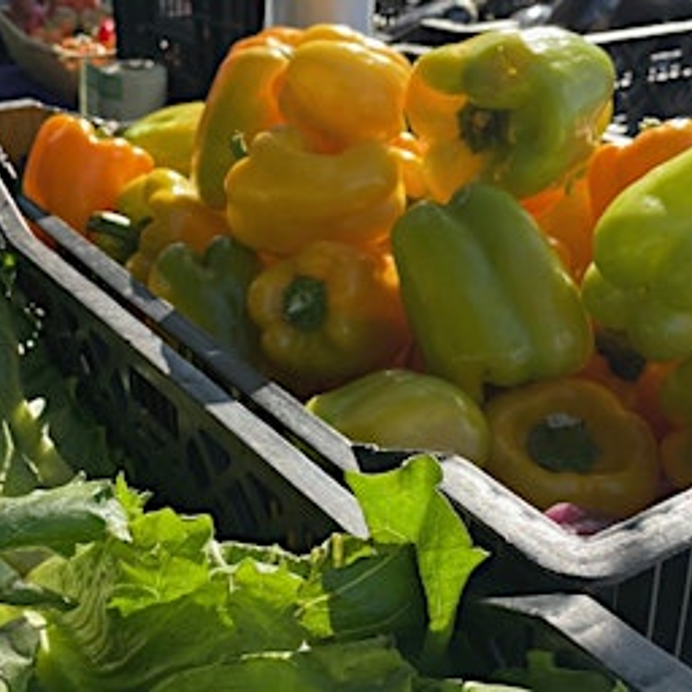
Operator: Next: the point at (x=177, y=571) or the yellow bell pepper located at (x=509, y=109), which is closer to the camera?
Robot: It's the point at (x=177, y=571).
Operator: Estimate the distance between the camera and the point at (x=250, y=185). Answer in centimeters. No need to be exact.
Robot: The depth is 104 cm.
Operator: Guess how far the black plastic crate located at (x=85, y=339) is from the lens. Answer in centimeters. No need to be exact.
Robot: Roughly 99 cm from the viewpoint.
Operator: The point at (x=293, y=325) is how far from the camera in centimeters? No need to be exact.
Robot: The camera is 101 cm from the point at (x=293, y=325).
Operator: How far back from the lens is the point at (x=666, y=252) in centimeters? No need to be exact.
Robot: I'd estimate 92 cm.
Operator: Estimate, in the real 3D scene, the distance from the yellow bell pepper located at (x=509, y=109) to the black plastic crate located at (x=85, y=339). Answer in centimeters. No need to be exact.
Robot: Best guess: 24 cm.
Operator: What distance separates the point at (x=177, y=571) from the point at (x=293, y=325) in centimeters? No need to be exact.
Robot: About 31 cm, straight-line.
